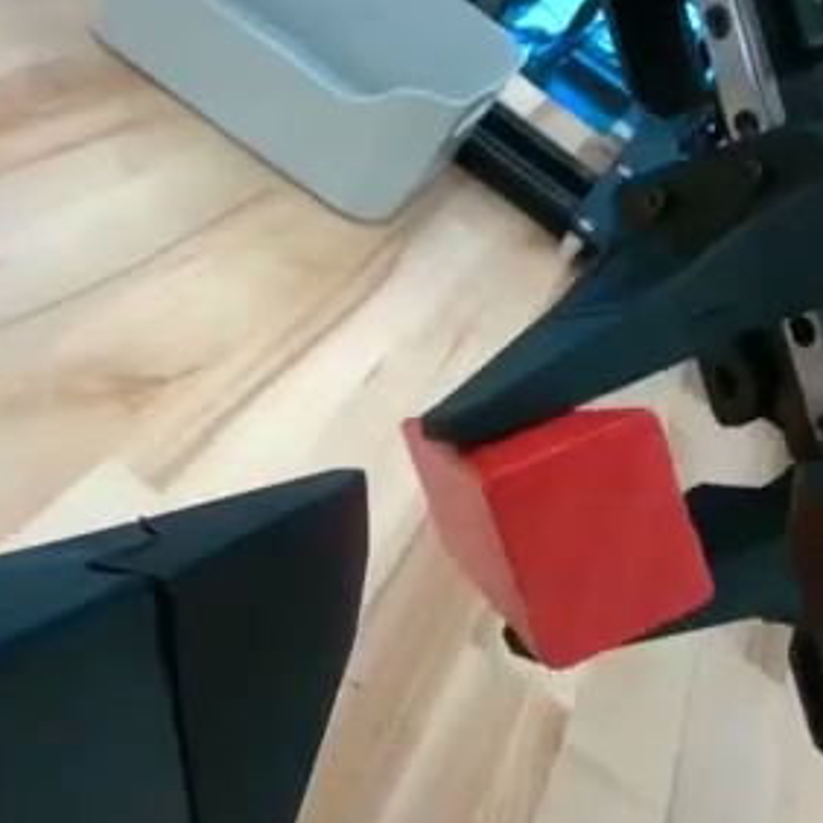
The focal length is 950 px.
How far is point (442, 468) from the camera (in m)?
0.145
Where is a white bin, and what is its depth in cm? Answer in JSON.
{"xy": [328, 89], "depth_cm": 43.5}
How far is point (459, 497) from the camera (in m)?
0.140
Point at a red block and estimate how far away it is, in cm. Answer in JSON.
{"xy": [555, 500], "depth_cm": 12.6}
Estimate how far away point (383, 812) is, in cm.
26.8
